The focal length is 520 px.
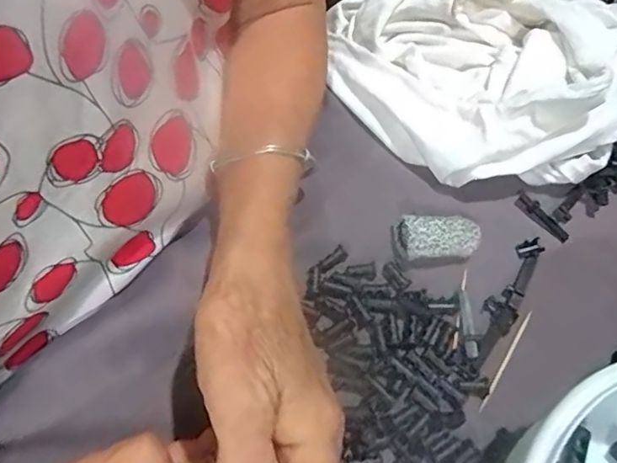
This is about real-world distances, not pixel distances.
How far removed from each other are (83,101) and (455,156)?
198 mm

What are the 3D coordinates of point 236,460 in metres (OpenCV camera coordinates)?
(-0.025, 0.080, 0.207)

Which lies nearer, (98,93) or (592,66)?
(98,93)

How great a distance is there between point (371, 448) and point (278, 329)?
8.7 centimetres

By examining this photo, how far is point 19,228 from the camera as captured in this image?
21.6 centimetres

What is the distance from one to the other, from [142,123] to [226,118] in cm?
7.2

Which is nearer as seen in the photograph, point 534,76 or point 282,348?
point 282,348

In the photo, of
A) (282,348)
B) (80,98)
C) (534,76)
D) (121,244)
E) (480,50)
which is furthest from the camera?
(480,50)

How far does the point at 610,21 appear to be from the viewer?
0.983 feet

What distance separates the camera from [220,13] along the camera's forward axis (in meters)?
0.274

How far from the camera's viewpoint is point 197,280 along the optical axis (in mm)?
280

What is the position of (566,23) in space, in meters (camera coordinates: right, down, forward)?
(0.157, -0.126, 0.297)

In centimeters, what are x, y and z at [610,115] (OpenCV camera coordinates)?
(17.5, -6.7, 28.9)

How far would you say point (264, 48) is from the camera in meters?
0.303

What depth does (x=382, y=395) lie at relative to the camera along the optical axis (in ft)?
0.898

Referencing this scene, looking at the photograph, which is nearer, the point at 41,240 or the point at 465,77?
the point at 41,240

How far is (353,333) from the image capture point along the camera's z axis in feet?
0.937

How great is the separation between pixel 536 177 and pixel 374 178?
3.90 inches

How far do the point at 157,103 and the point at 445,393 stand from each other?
7.81 inches

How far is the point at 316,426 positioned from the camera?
0.701 ft

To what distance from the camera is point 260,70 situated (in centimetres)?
30.1

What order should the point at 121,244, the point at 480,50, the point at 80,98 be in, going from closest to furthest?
the point at 80,98 < the point at 121,244 < the point at 480,50

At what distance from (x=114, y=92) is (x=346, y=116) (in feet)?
0.559
